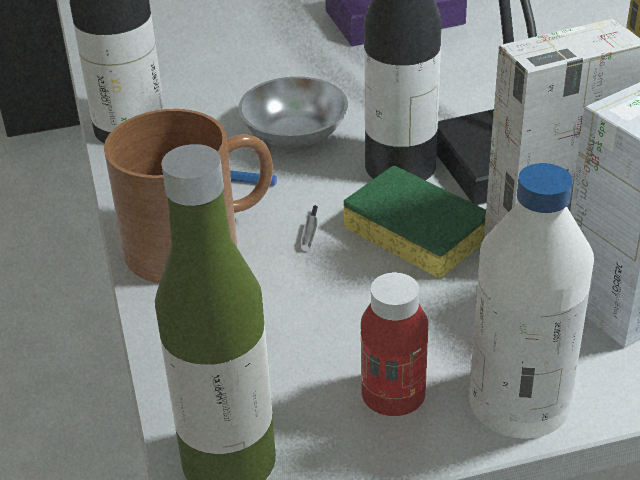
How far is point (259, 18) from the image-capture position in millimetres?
1172

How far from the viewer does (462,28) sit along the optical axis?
1.142 meters

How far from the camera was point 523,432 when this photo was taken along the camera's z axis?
2.366ft

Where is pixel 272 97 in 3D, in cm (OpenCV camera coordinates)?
(-4.3, -12.9, 102.0)

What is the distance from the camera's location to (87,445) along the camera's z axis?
1.641 meters

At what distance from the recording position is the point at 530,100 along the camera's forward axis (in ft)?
2.459

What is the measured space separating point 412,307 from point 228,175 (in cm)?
20.7

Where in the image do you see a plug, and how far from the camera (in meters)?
(309, 230), 0.882 meters

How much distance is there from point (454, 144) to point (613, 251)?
0.219m

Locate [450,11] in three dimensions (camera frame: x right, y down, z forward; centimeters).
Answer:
(13.1, -22.9, 113.1)

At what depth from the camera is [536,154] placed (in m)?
0.781

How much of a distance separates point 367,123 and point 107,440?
2.928 ft

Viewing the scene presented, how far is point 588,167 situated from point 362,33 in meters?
0.424

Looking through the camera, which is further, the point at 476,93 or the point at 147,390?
the point at 476,93

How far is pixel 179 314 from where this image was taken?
60.9cm

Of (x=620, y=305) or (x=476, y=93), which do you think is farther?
(x=476, y=93)

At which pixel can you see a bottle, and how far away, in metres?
(212,330), 0.609 metres

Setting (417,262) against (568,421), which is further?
(417,262)

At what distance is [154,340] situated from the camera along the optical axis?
2.642ft
